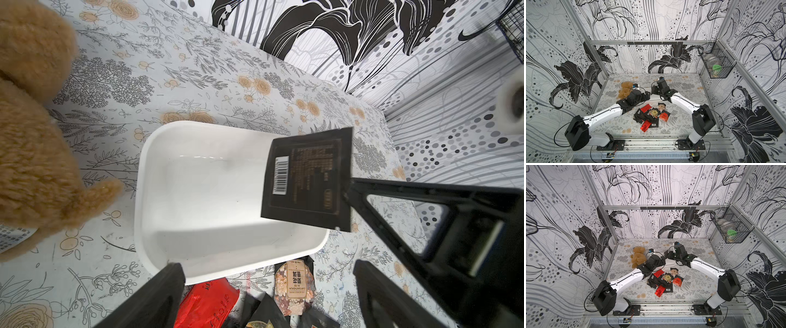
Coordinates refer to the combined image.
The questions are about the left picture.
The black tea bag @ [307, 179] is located 8.4 centimeters from the end effector's fingertips.
